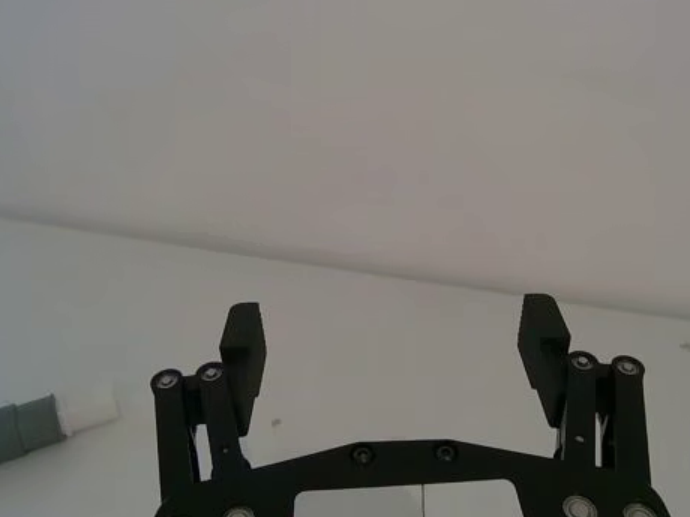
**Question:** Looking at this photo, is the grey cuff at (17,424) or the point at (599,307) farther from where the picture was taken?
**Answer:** point at (599,307)

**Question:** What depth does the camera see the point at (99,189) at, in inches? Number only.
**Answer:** 19.5

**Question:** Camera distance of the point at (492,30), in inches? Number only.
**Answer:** 14.3

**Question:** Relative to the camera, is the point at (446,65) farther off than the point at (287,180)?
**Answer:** No

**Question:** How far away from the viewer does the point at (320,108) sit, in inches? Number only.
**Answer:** 16.4

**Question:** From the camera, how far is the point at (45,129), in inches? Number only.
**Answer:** 18.7

